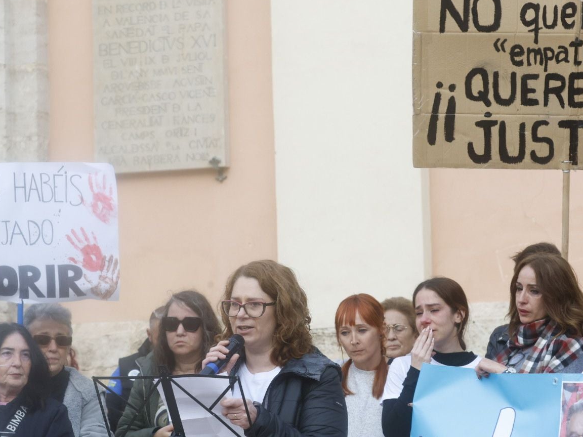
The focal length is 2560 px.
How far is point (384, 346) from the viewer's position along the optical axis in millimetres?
11364

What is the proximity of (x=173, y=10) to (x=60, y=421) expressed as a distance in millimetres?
8279

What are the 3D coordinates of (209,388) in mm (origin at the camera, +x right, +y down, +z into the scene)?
(-246, 511, 7721)

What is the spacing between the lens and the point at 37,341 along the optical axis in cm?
1130

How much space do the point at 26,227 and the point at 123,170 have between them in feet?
19.5

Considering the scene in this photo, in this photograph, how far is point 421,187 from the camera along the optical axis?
1608cm

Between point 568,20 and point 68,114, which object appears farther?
point 68,114

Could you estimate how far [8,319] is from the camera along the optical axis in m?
17.9

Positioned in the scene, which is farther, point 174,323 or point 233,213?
point 233,213

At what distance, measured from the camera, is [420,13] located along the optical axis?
11116 millimetres

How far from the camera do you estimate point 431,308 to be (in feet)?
33.0

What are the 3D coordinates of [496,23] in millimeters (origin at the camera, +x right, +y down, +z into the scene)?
(888, -846, 11067)

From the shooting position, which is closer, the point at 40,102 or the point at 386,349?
the point at 386,349

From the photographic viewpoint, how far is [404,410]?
9495 mm

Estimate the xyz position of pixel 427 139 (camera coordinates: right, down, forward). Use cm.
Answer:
(59, -34, 1100)

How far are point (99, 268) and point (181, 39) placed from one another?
5.94 metres

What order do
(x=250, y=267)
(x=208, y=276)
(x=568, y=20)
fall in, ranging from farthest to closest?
1. (x=208, y=276)
2. (x=568, y=20)
3. (x=250, y=267)

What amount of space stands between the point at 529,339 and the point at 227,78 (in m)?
7.66

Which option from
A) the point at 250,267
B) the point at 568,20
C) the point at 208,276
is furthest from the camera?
the point at 208,276

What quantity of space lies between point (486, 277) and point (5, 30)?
4314 mm

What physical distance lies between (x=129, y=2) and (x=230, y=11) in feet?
2.54

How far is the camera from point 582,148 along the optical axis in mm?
10854

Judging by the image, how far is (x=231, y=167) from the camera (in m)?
17.3
